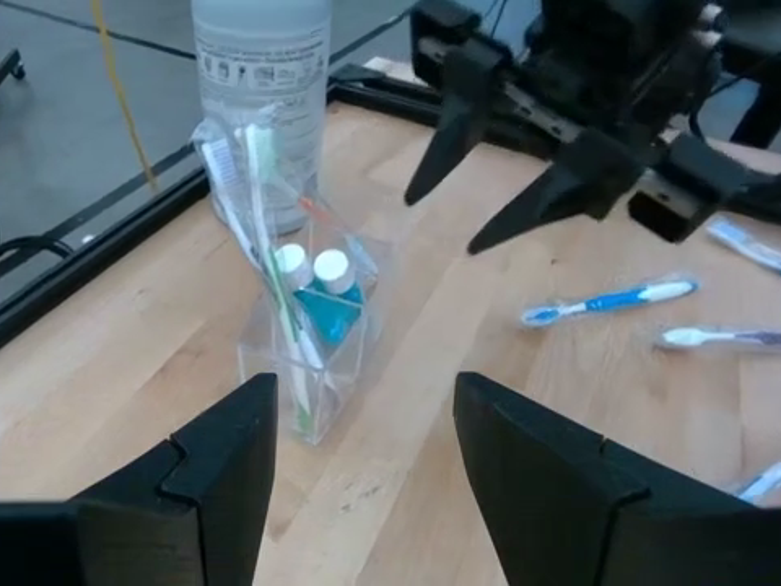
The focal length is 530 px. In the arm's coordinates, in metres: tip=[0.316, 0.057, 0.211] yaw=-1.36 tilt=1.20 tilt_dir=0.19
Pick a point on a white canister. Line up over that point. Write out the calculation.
White canister: pixel (262, 65)
Spot straight below the gripper: below the image
Error right in the image ≈ -0.047 m
Error up in the image ≈ 0.329 m
Image right, in the arm's axes = (cos(yaw), sin(yaw)) = (cos(-1.36), sin(-1.36)) = (0.209, -0.978)
Image up, in the arm's axes = (-sin(yaw), cos(yaw)) = (0.978, 0.209)
Move = error right × image right + error up × image up = -0.047 × (0.209, -0.978) + 0.329 × (0.978, 0.209) = (0.312, 0.115) m
Target = tip + move = (0.316, 0.057) + (0.312, 0.115) = (0.628, 0.172) m
Length of the move = √(0.312² + 0.115²) = 0.333 m
Already lined up (within 0.02 m)? 0.333 ≥ 0.02, so no
